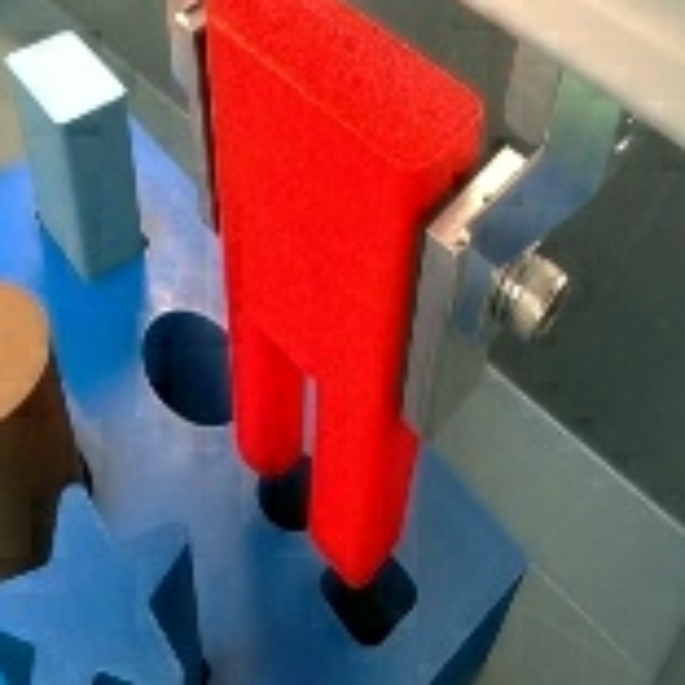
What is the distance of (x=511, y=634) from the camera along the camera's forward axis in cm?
24.5

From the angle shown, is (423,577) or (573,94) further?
(423,577)

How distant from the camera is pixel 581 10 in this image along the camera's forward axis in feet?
0.249

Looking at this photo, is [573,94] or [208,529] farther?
[208,529]

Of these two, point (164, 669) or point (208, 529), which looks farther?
point (208, 529)

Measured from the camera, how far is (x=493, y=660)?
23.9 cm

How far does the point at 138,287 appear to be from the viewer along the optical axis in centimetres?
25.1

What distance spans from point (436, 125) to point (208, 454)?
0.131 m

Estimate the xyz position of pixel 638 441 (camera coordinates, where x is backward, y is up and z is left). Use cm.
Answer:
(-28.2, -3.0, -11.9)

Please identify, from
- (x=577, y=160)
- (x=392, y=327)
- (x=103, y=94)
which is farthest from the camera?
(x=103, y=94)

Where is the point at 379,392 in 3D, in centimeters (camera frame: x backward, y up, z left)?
(-12.8, -0.7, -0.7)

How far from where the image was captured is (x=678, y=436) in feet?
0.894

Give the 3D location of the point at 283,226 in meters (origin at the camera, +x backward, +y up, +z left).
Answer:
(-0.128, 0.016, 0.011)

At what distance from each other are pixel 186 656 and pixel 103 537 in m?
0.034

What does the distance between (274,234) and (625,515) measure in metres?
0.206

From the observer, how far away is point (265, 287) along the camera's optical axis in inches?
5.52

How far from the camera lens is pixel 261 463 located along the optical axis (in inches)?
7.34

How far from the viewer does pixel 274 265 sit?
0.135 metres

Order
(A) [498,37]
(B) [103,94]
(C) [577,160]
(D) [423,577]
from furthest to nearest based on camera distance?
(A) [498,37]
(B) [103,94]
(D) [423,577]
(C) [577,160]

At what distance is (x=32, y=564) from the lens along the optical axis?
0.179 metres

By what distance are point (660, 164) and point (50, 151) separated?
215 millimetres

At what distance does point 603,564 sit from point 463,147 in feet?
0.652

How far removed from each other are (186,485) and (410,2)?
0.187 m
